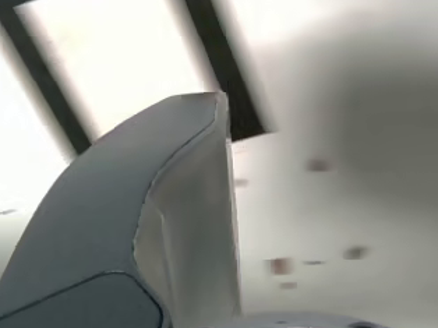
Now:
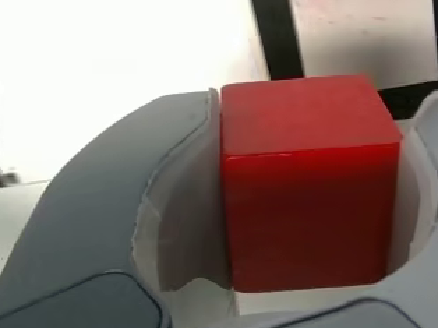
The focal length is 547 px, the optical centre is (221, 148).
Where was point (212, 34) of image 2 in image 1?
out of view
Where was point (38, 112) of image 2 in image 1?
out of view
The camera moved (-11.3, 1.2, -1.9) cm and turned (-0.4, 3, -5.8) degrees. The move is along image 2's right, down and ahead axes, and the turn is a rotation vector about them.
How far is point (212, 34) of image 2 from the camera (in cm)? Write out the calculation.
In image 1: out of view, so can't triangulate
Depth: about 26.2 cm
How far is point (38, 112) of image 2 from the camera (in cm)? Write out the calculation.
In image 1: out of view, so can't triangulate
Depth: about 29.7 cm
